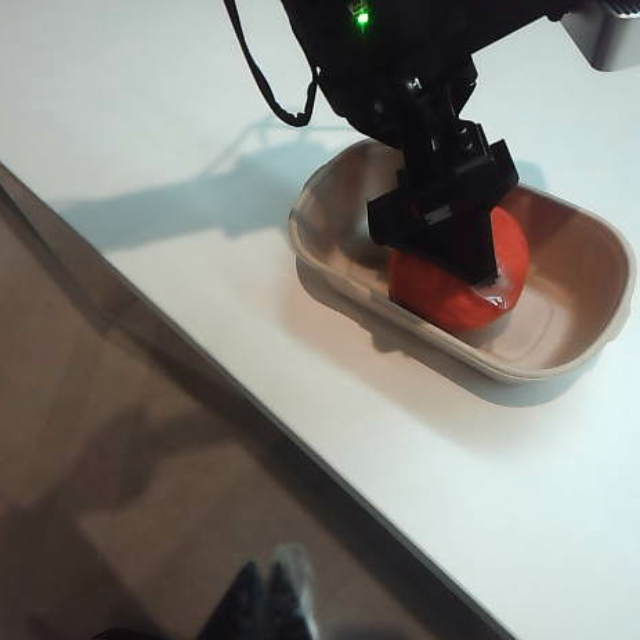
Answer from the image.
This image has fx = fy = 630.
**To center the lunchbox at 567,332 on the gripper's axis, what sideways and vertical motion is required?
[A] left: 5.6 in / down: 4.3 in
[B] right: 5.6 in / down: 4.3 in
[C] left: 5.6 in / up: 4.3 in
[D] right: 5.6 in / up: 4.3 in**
B

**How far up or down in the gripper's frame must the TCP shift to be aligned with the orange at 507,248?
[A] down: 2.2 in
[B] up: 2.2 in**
A

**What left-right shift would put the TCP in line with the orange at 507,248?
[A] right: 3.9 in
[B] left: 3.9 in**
A

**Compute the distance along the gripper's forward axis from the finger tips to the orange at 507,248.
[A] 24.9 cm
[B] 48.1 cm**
A

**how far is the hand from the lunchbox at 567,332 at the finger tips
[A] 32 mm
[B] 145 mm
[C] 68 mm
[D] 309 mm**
D

